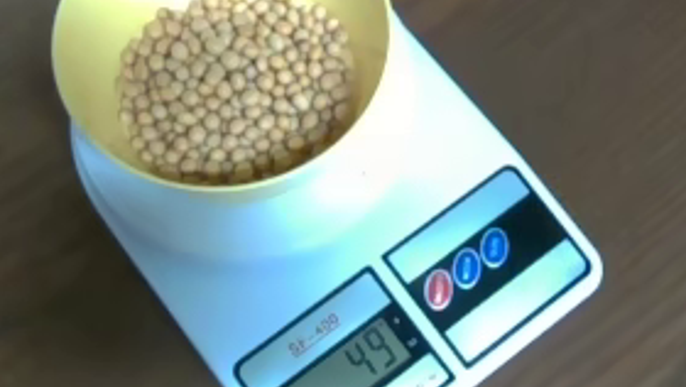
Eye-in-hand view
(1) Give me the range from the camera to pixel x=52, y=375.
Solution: approximately 31.9 cm
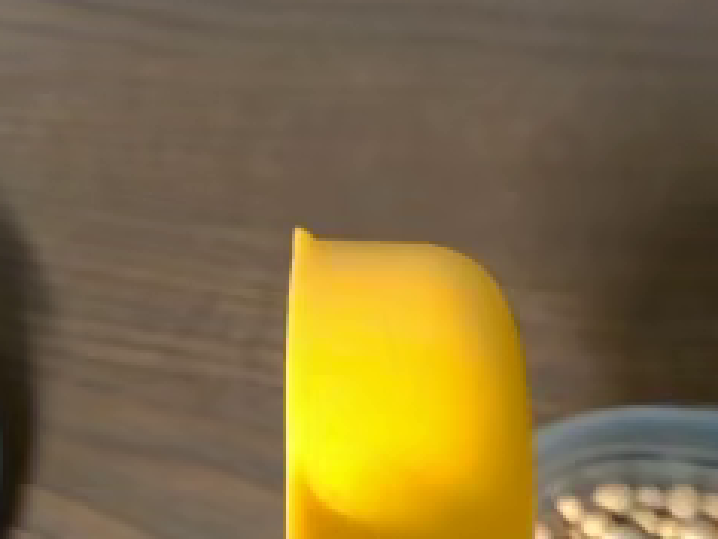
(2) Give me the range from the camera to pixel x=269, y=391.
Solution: approximately 29.0 cm
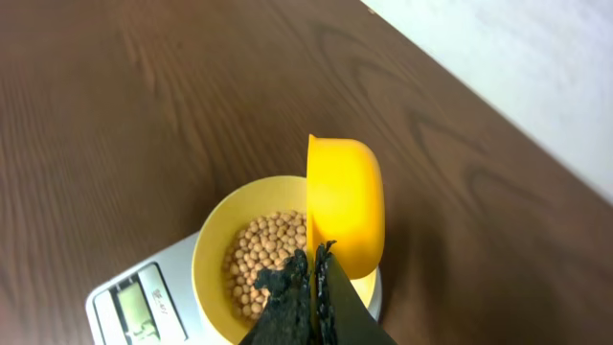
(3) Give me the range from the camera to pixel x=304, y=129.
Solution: approximately 36.0 cm
